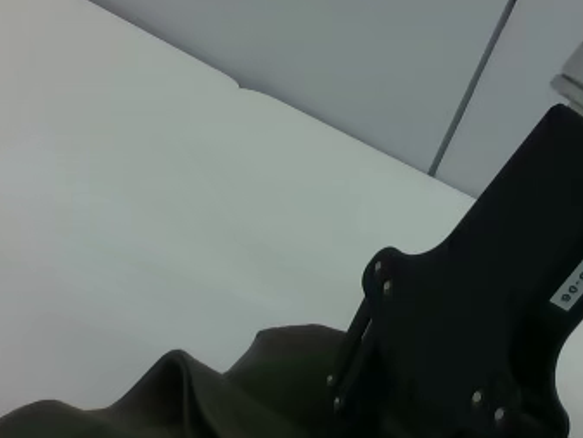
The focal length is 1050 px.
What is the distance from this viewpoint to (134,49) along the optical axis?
2.926 feet

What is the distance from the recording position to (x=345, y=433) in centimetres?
37.5

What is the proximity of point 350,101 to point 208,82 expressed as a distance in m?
0.121

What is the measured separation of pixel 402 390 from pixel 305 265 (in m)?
0.268

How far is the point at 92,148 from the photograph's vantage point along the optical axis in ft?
2.154

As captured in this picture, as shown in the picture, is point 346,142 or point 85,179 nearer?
point 85,179

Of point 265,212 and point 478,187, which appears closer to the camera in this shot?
point 265,212

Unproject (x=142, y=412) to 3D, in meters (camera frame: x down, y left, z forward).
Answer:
(0.069, 0.053, 0.374)

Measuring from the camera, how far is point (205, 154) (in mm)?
724

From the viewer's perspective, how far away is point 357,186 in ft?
2.576

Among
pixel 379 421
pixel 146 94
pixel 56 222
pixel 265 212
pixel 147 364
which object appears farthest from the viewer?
pixel 146 94

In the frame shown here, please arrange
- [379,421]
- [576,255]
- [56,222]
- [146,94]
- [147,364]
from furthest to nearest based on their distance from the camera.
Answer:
[146,94] → [56,222] → [147,364] → [379,421] → [576,255]

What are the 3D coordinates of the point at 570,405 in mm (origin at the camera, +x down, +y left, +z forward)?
(102, -151, 581)

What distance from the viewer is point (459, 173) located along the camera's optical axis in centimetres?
86.8

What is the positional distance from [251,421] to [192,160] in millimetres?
340

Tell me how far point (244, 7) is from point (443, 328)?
617 mm

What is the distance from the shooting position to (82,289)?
0.495m

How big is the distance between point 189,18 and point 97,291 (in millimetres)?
483

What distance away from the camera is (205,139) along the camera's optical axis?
754 mm

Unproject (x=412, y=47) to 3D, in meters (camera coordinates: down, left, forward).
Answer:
(-0.139, -0.098, 0.859)

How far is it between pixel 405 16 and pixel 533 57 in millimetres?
108

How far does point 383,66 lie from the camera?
872mm

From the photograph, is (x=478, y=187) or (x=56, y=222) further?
(x=478, y=187)
